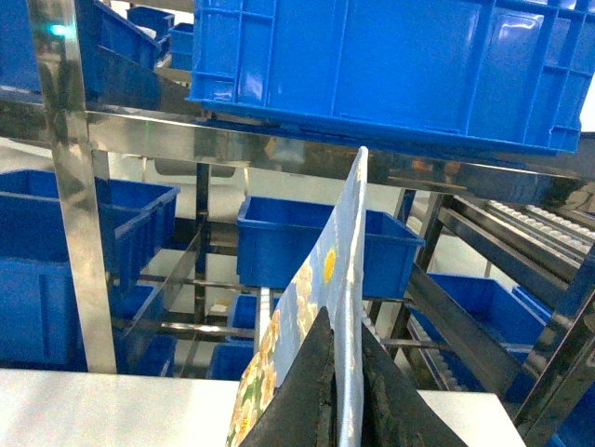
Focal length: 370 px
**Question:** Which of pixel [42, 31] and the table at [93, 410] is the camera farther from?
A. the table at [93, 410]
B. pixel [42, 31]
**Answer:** A

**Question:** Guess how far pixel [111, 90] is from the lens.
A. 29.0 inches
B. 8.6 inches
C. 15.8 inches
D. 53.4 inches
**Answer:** C

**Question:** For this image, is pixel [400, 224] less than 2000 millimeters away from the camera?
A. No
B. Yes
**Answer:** B

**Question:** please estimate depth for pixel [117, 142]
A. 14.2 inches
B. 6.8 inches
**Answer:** A

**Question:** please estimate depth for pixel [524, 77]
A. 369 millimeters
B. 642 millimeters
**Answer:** A

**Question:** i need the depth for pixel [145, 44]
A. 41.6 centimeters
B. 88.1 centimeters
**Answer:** B

